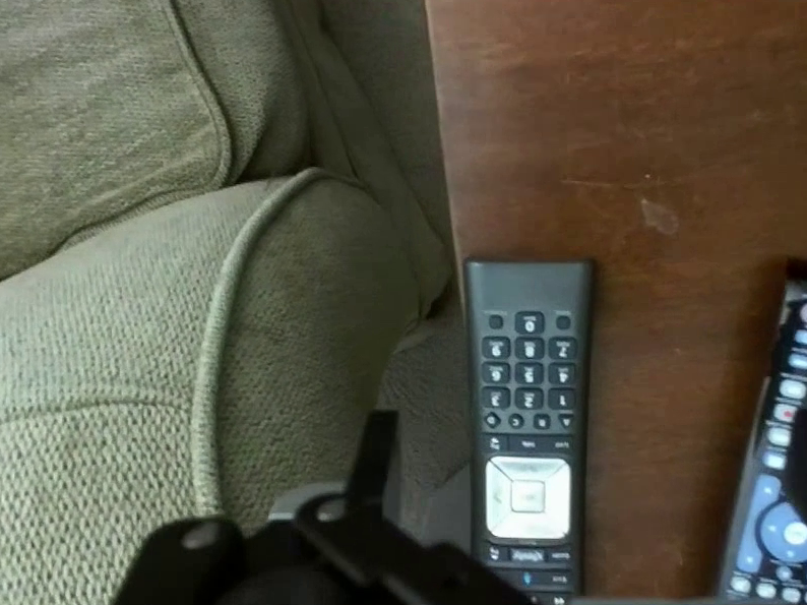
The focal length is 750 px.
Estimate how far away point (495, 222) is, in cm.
30.6
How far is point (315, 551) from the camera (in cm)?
10.9
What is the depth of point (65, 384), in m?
0.268
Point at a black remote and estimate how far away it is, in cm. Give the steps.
Pixel: (528, 296)
Endpoints: (474, 434), (585, 435)
Apparent span = sqrt((585 - 474)^2 + (435 - 434)^2) = 111 px
Physical span ≈ 4.4 cm
Distance = focal length * physical span / apparent span = 750 * 4.4 / 111 = 29.7 cm
